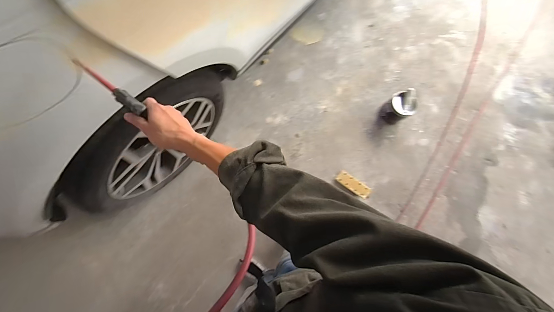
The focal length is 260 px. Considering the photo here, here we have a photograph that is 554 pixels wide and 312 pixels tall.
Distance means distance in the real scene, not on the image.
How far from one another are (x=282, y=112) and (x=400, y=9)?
43.18 inches

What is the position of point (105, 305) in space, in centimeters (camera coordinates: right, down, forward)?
(-86.6, 75.2, 132.3)

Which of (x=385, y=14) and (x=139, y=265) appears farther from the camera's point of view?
(x=385, y=14)

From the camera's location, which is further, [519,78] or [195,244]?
[519,78]

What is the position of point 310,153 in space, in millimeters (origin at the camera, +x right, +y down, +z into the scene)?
(200, -17, 1555)

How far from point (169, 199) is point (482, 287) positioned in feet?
4.791

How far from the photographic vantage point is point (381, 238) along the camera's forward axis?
0.263 m

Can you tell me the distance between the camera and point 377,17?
5.858 feet

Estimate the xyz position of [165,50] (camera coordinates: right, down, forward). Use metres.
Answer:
(-0.294, -0.278, 0.689)

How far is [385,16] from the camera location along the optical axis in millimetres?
1792

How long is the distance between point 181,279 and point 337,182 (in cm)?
99.2

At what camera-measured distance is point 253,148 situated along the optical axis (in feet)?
1.311

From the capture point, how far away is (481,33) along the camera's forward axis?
176.1 centimetres

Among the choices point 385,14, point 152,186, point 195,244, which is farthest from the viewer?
point 385,14

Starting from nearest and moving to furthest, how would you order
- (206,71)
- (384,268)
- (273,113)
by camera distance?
(384,268)
(206,71)
(273,113)

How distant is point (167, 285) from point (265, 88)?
1.224 meters

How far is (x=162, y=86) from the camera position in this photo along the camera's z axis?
2.808 ft

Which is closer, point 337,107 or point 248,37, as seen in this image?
point 248,37

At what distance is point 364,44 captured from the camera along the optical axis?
1704mm

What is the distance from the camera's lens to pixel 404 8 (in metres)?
1.760

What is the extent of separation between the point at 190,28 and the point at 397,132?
4.474ft

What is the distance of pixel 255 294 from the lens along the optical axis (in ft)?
1.753

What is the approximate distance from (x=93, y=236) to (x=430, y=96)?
6.924 ft
